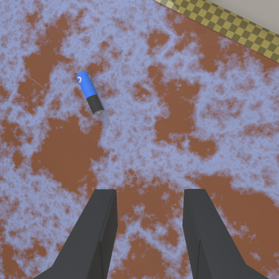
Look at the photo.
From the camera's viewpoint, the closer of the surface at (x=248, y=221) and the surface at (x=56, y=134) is the surface at (x=248, y=221).
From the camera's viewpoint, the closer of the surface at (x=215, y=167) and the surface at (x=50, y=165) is the surface at (x=215, y=167).
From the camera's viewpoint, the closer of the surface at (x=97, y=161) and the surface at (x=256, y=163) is the surface at (x=256, y=163).
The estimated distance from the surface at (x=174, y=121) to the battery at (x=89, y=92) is 102 mm.
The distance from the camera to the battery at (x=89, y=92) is 271 mm.
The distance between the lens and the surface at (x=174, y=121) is 260 mm.
